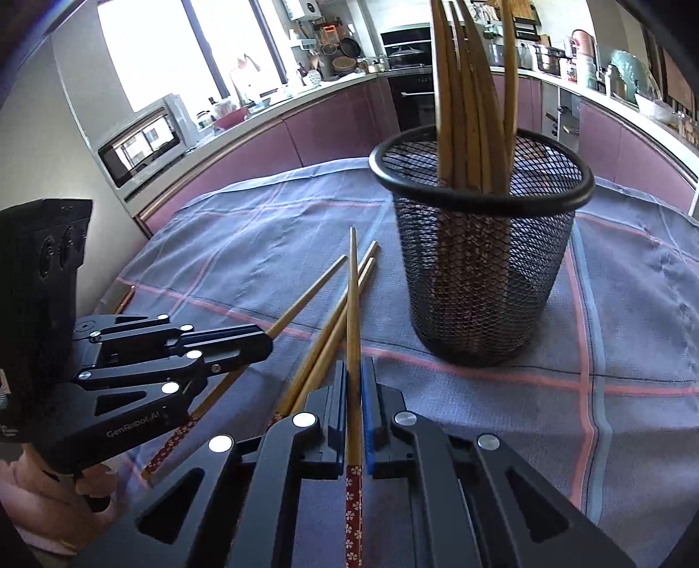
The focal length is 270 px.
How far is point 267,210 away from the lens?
0.995ft

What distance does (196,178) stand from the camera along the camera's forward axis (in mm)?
633

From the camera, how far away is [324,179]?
30.6cm

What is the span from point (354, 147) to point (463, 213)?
1.76 metres

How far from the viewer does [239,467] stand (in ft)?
0.21

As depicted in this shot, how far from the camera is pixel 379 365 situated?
0.469ft

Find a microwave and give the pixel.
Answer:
[144, 140]

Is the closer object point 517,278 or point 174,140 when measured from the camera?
point 517,278

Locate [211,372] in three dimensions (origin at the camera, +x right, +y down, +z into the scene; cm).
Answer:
(-7.1, 3.5, 11.9)

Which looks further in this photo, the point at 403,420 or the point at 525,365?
the point at 525,365

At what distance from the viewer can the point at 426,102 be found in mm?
1683

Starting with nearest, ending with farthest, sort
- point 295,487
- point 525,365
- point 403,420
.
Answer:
1. point 295,487
2. point 403,420
3. point 525,365

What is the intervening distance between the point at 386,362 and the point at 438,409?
0.04 metres

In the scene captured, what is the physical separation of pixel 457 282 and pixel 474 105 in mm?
87

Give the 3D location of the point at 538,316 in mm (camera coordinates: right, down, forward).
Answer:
(90, 7, 107)

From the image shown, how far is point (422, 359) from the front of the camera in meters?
0.14

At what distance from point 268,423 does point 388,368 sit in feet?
0.24

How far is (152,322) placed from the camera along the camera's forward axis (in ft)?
0.45
